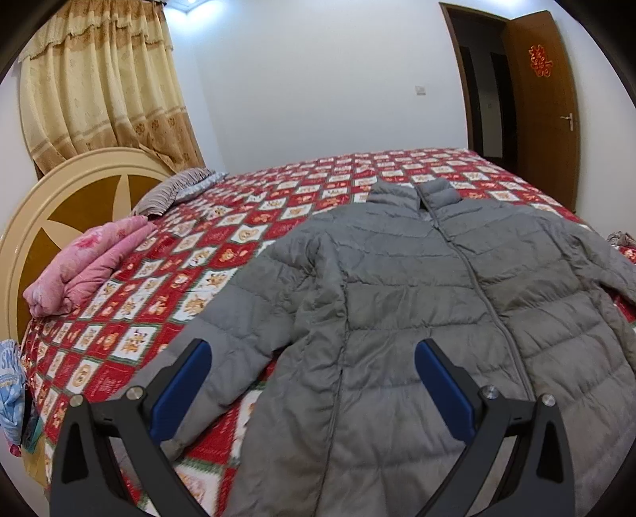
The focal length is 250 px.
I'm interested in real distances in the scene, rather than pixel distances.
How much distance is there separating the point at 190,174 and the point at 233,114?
3.557 ft

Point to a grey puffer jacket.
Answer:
(417, 286)

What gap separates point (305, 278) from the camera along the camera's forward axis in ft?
1.003

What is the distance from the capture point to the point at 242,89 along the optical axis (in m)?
1.734

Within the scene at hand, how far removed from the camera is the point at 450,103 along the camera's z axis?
1517 millimetres

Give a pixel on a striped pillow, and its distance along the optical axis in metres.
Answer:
[175, 191], 1.138 metres

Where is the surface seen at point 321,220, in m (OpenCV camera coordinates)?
(0.018, -0.088, 0.411)

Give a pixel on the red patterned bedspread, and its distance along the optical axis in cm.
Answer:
[247,223], 60.3 cm

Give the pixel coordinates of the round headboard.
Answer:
[52, 207]

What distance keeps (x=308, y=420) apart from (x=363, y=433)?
0.040 metres

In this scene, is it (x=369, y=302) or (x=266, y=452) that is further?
(x=369, y=302)

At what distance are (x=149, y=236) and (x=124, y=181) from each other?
701 millimetres

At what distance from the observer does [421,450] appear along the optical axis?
119mm

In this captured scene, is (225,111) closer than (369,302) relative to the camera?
No

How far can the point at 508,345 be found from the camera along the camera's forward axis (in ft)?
0.528

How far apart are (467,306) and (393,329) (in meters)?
0.086

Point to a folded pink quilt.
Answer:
[91,270]

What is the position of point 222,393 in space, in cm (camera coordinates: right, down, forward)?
(-8.3, 11.5, 19.9)

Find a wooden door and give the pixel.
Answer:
(545, 111)

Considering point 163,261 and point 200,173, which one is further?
point 200,173

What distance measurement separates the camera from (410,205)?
1.376ft

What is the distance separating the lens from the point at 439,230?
355mm

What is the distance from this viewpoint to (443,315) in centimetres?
20.5
